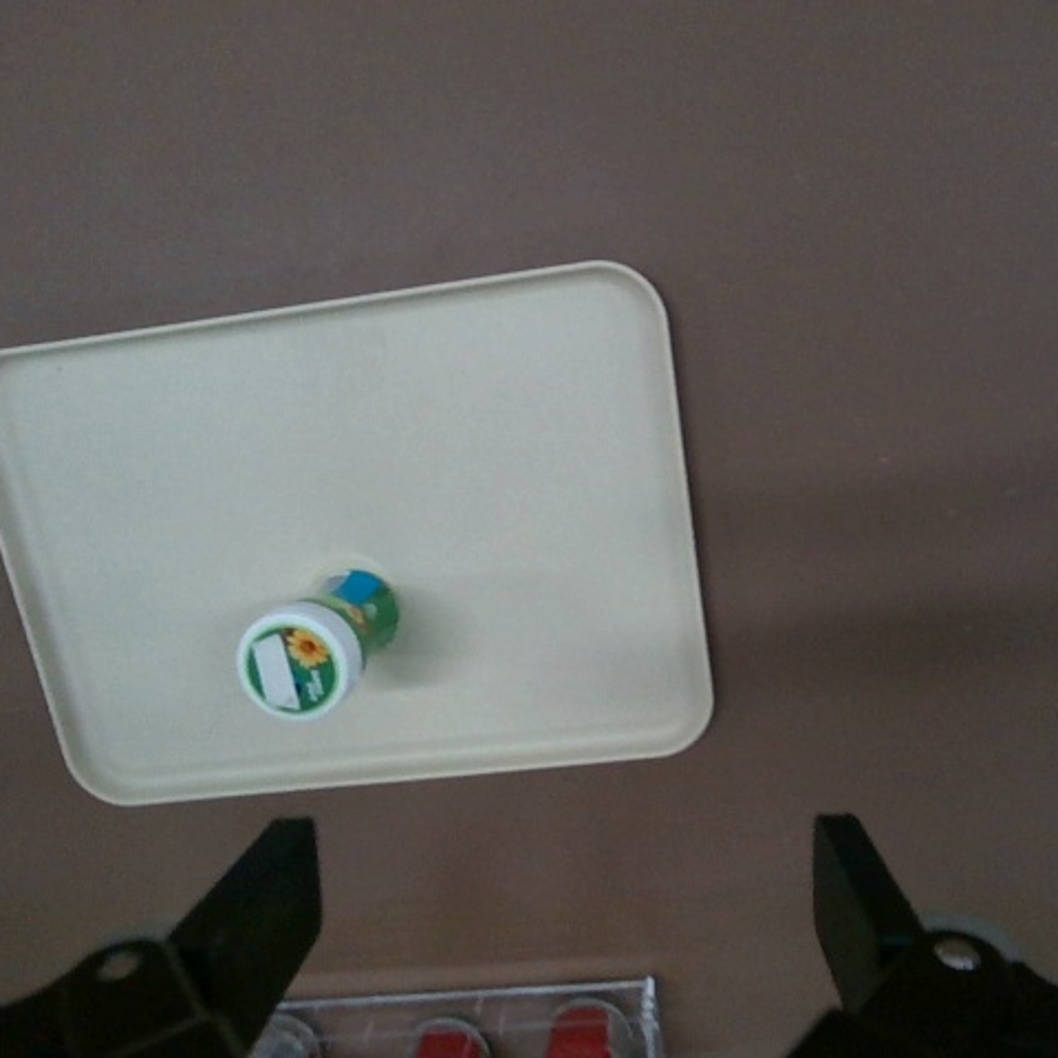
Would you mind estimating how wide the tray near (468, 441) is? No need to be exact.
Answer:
Best guess: 27 cm.
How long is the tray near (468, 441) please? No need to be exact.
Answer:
About 38 cm, I think.
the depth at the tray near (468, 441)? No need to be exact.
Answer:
I'd say 45 cm.
